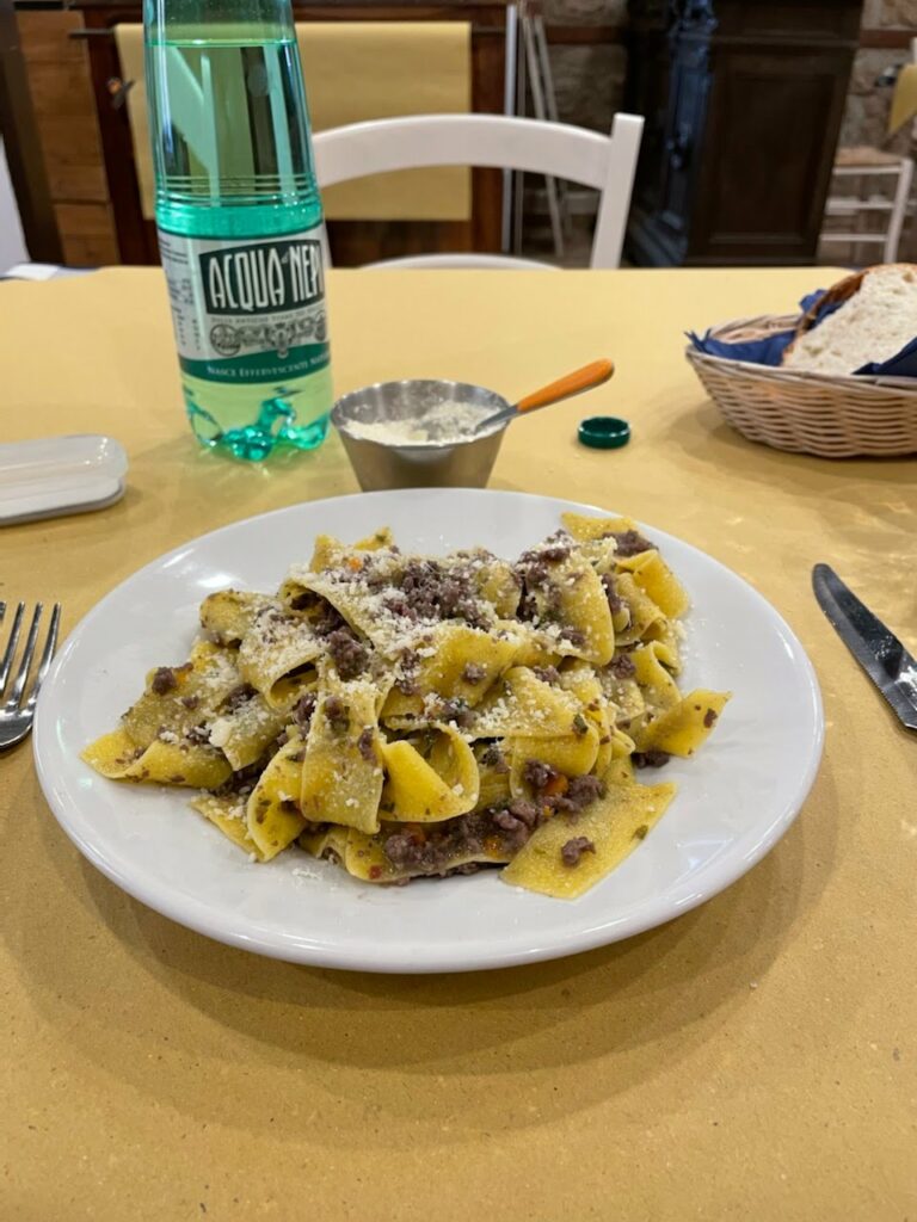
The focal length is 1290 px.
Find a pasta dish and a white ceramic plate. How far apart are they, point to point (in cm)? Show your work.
Pasta dish: pixel (436, 709), depth ≈ 45.2 cm
White ceramic plate: pixel (419, 912), depth ≈ 38.7 cm
Offset across the image ≈ 5.6 cm
Depth offset = 45.2 - 38.7 = 6.5 cm
Straight-line distance = √(offset across the image² + depth offset²) = √(5.6² + 6.5²) = 8.6 cm
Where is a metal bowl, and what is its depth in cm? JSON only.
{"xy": [419, 454], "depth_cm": 60.6}
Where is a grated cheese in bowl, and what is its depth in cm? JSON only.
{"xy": [423, 426], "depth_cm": 65.0}
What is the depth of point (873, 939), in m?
0.414
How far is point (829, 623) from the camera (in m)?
0.552
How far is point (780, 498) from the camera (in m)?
0.650
